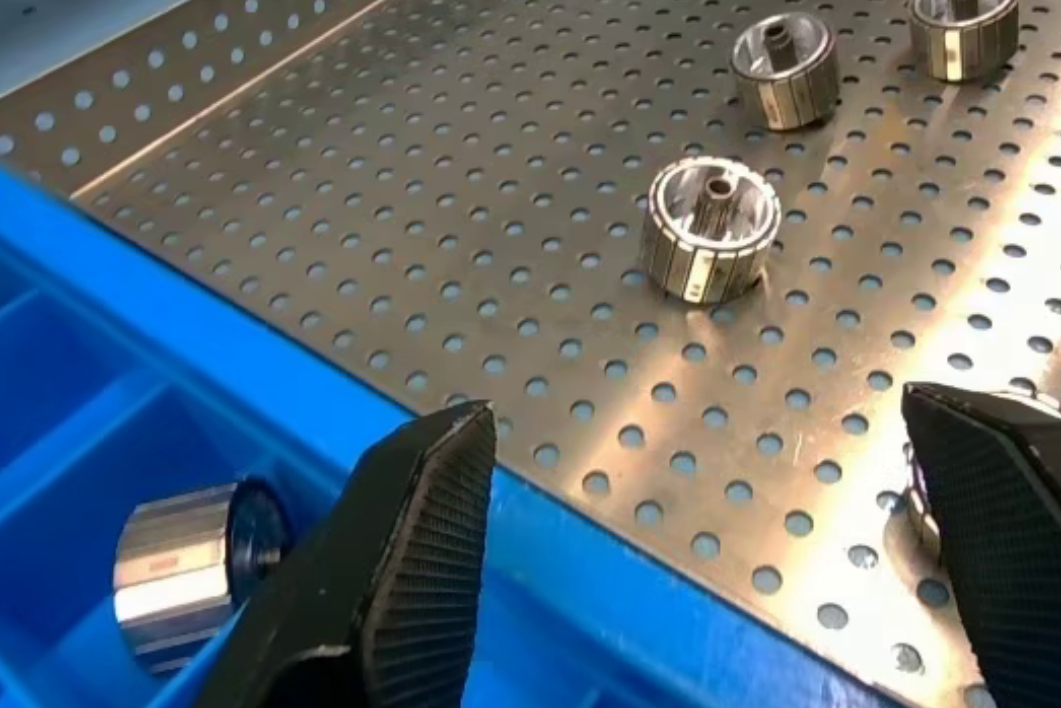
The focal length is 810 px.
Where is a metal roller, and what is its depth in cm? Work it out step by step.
Location: (715, 211)
Endpoints: (682, 299), (730, 161)
Apparent size = √((730 - 682)² + (299 - 161)²) = 146 px
True size ≈ 5.0 cm
Distance = focal length × true size / apparent size = 810 × 5.0 / 146 = 27.7 cm
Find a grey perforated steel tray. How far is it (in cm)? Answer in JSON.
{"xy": [412, 181], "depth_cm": 35.1}
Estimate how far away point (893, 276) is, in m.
0.273
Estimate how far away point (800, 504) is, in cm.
22.2
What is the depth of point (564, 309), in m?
0.287
